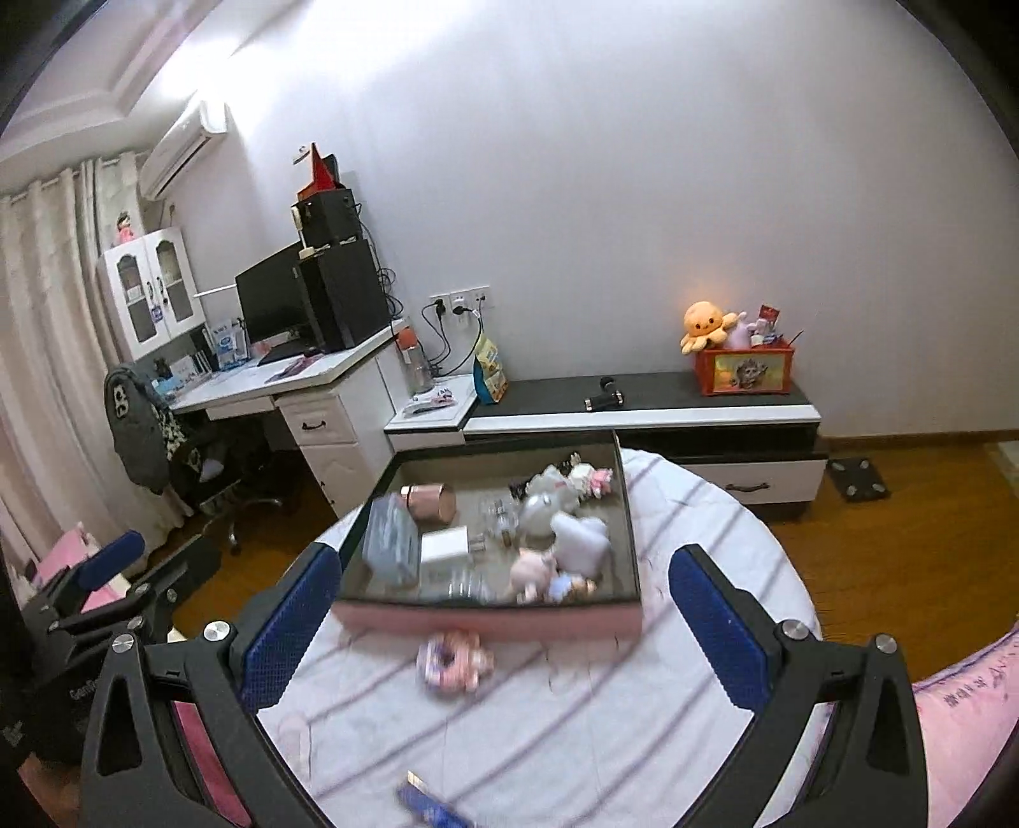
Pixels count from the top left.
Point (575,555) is 3.6 centimetres above the tabletop.
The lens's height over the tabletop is 29.5 centimetres.
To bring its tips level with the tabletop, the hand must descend 19.8 centimetres.
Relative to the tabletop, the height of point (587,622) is 2.7 centimetres.
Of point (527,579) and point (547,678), point (547,678) is lower.
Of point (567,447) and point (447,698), point (447,698) is lower.
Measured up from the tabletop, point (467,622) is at 2.9 centimetres.
